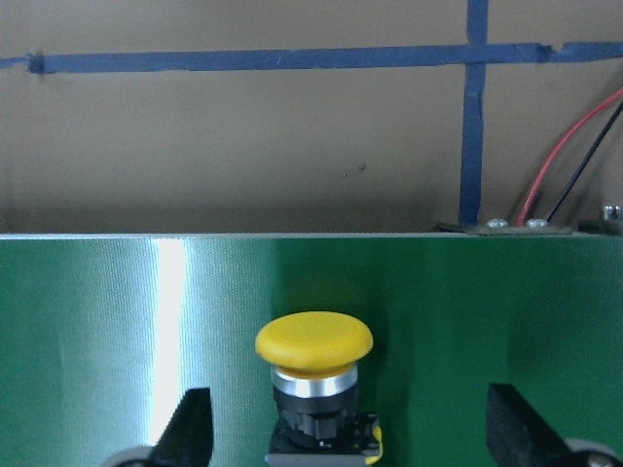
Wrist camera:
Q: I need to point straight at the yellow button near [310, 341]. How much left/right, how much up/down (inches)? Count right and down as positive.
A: (-0.5, -0.8)
